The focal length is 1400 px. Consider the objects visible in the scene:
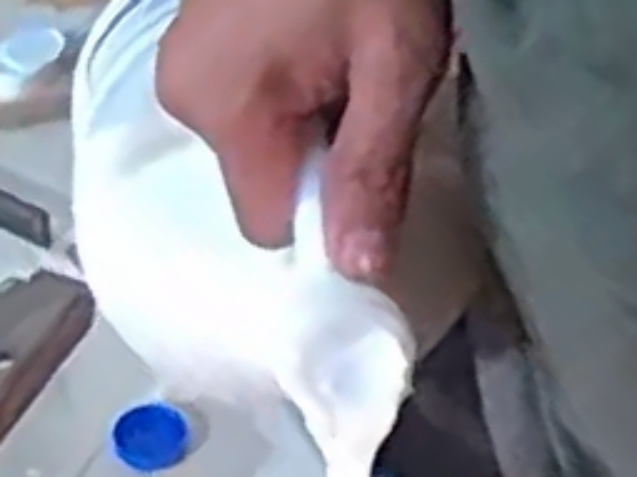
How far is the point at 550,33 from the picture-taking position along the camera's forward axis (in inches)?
13.39

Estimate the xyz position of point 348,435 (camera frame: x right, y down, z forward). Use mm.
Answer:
(7, 54, 394)

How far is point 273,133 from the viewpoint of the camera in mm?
395

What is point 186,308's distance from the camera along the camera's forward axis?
0.484m

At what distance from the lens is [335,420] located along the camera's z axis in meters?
0.393

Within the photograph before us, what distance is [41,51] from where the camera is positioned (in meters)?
0.774

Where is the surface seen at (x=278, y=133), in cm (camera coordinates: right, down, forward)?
(-1.1, -2.9, 39.6)

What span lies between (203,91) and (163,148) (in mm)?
87

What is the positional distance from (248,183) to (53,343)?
184mm

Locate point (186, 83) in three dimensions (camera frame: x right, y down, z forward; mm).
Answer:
(-38, -45, 403)

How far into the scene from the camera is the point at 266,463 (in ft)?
1.910

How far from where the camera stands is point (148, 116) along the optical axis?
48.7cm

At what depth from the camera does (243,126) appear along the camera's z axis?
39.2 centimetres

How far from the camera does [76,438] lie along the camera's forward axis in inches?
22.86
